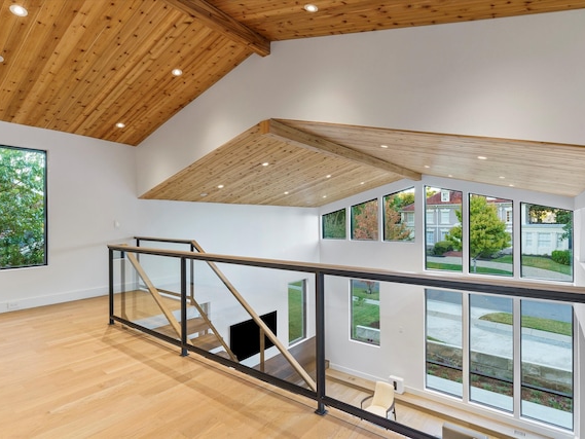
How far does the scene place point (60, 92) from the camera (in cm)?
495

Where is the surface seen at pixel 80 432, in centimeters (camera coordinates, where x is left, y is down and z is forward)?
(135, 136, 222)

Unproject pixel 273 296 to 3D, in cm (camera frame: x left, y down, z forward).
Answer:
(21, 88, 391)

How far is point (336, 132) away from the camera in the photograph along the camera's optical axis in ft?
16.0

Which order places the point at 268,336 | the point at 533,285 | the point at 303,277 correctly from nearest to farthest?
the point at 533,285 → the point at 303,277 → the point at 268,336

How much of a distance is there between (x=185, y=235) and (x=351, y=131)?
5.10 meters

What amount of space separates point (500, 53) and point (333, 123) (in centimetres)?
182

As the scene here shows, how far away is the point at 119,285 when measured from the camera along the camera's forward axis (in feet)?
14.6

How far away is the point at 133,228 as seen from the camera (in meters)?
7.04

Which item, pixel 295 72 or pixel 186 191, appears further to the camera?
pixel 186 191

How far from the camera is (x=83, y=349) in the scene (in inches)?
144

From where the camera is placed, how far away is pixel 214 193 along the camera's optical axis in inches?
315

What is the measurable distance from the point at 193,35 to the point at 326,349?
3.98 m

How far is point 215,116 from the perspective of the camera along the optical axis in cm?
559

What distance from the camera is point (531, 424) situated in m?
7.63

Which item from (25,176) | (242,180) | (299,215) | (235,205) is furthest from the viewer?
(299,215)

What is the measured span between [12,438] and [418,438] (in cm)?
246

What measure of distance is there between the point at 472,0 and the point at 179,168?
493 cm

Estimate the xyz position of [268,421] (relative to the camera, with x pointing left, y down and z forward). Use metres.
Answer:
(0.15, 1.29, 2.21)

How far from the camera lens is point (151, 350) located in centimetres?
353

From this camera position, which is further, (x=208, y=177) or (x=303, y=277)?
(x=208, y=177)

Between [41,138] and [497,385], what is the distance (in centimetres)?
1030

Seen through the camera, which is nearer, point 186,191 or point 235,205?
point 186,191
